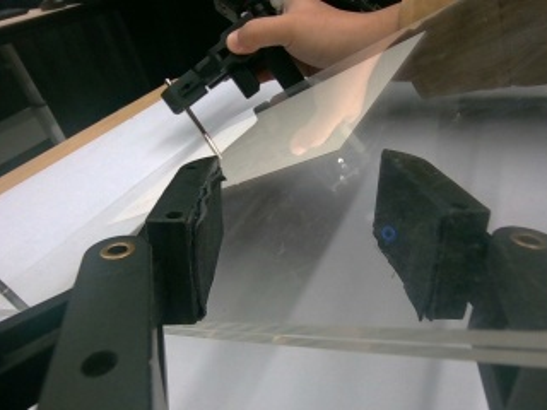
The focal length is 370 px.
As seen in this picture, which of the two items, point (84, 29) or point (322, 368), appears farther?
point (84, 29)

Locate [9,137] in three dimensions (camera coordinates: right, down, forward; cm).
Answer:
(-116.9, -29.9, 164.8)

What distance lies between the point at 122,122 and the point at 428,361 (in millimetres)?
503

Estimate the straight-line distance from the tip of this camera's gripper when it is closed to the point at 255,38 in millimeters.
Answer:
240

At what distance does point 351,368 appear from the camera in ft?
0.545

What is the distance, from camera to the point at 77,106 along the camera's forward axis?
2030 millimetres

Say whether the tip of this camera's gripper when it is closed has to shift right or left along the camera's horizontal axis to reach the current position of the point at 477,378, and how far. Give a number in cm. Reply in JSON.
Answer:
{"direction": "right", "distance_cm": 7.9}

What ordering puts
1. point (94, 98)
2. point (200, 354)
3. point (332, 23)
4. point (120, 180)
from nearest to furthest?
point (200, 354) < point (332, 23) < point (120, 180) < point (94, 98)

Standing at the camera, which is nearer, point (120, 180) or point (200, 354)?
point (200, 354)

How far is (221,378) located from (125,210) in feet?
0.565

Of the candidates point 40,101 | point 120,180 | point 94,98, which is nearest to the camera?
point 120,180

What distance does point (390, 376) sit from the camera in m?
0.160

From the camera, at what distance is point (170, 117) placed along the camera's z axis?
468 millimetres

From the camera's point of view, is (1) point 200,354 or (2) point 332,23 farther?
(2) point 332,23

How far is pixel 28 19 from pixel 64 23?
4.26 inches

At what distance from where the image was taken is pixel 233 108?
1.486 ft

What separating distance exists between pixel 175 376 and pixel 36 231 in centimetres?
20.2

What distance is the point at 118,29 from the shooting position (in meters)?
1.870

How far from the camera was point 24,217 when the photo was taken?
32.5 centimetres

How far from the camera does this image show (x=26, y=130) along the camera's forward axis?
170.6cm

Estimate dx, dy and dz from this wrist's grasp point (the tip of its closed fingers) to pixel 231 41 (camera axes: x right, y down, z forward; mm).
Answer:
(-42, -135, 209)

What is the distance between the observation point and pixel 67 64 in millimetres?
1923

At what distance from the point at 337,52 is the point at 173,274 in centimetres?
28.0

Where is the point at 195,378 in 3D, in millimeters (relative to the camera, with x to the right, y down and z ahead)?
(-37, 82, 175)

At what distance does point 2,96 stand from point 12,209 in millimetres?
1625

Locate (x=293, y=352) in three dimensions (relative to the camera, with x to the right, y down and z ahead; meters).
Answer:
(0.009, 0.071, 0.177)

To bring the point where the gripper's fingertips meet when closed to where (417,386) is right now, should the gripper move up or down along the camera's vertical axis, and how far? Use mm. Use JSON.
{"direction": "down", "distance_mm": 81}
